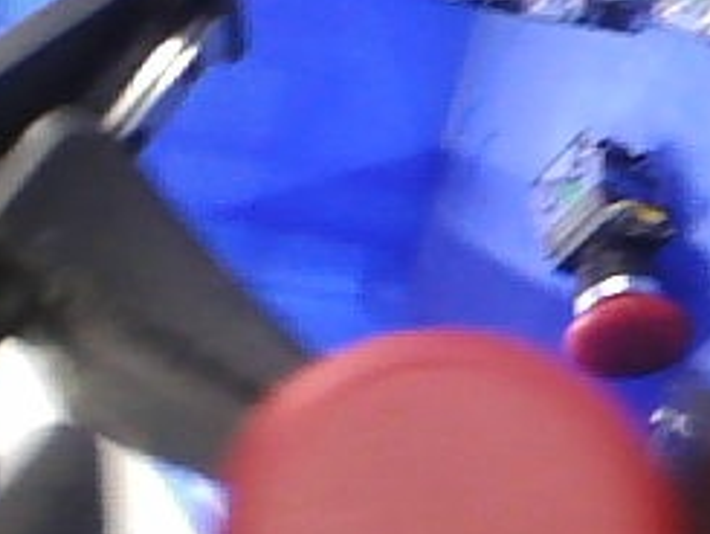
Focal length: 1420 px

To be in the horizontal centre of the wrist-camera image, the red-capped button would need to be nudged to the left.
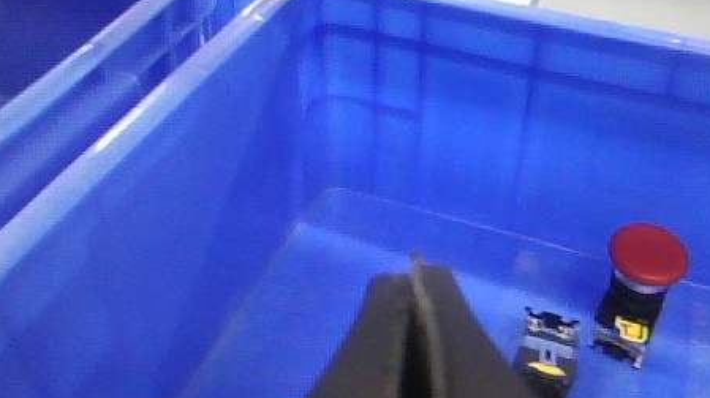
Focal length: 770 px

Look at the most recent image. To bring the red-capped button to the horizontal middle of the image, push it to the left.
